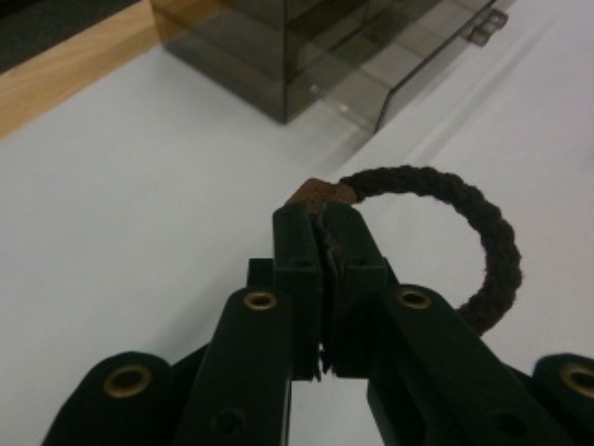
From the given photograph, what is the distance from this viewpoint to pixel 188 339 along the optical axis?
0.659ft

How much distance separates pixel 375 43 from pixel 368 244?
0.889 ft

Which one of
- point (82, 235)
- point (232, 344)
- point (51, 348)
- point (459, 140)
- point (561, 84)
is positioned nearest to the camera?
point (232, 344)

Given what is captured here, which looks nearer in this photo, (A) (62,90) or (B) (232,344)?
(B) (232,344)

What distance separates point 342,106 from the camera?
0.24m

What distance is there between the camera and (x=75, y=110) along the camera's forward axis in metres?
0.28

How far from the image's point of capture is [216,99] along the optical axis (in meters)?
0.29

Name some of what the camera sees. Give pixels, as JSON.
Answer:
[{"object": "dark braided ring", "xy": [476, 223]}, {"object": "small brown band", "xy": [322, 192]}]

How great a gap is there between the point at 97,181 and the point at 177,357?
128mm

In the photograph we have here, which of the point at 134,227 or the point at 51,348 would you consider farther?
the point at 134,227

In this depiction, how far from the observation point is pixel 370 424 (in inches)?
7.23

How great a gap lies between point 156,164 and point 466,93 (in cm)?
22.9

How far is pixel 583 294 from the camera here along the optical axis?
0.731ft

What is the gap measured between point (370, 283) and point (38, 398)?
0.19 meters

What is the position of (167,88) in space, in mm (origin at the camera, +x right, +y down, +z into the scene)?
(-97, -101, 297)

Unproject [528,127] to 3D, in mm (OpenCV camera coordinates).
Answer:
(160, -67, 288)

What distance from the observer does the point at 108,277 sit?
0.22 m

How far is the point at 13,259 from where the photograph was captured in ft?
0.72
